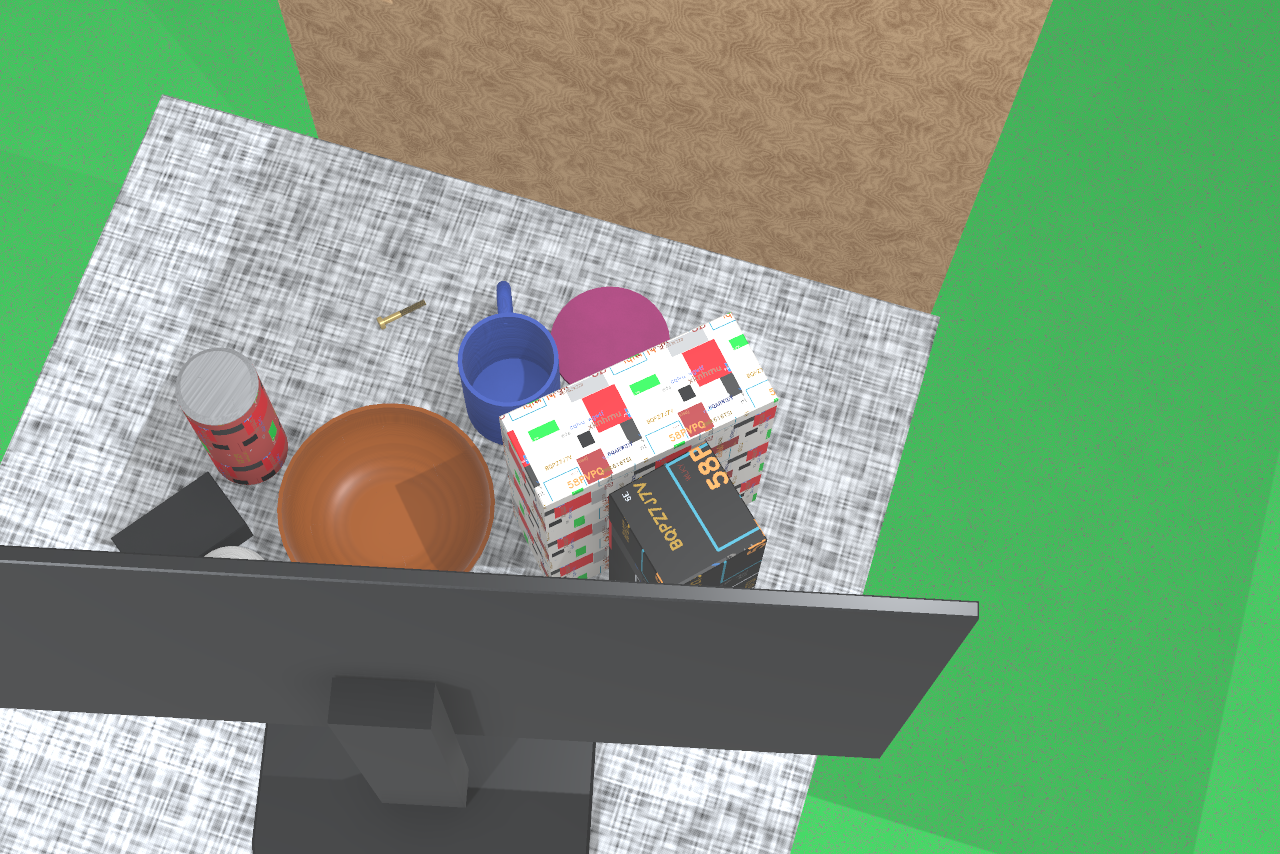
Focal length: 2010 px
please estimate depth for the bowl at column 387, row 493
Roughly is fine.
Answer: about 140cm
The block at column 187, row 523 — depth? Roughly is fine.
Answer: about 136cm
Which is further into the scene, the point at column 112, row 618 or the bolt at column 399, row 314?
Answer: the bolt at column 399, row 314
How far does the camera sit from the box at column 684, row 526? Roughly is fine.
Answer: about 119cm
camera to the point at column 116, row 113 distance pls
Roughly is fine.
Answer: about 229cm
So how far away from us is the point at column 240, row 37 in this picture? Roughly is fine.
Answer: about 232cm
